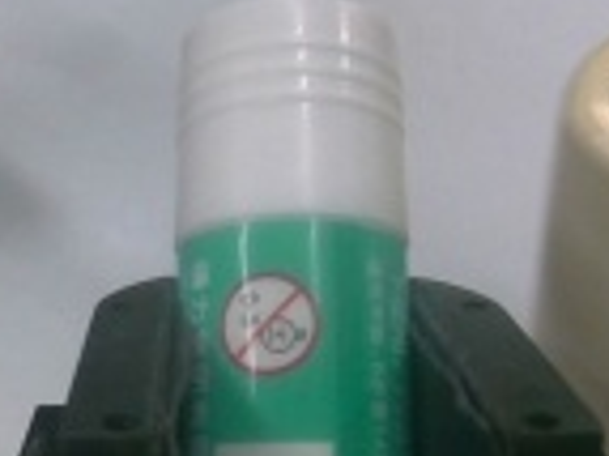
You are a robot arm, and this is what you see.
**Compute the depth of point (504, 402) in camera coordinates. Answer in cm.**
The camera is 7.1 centimetres from point (504, 402).

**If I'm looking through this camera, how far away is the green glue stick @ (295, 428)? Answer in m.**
The depth is 0.076 metres.

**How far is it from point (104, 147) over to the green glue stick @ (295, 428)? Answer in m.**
Estimated: 0.234 metres.

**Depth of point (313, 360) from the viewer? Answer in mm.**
I'd estimate 78 millimetres.

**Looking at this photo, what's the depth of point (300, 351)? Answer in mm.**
Approximately 78 millimetres.

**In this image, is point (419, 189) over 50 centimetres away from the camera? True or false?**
false

